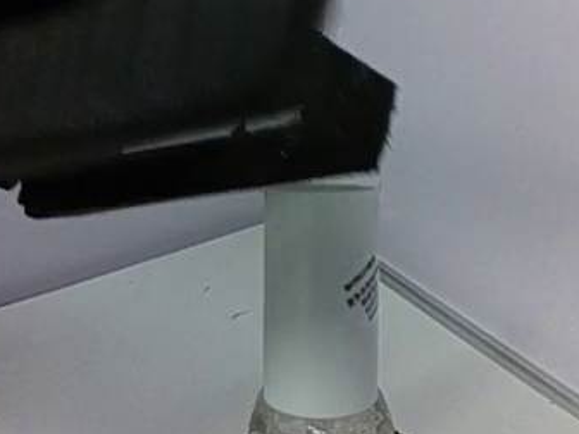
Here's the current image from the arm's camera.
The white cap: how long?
It's 1.3 inches long.
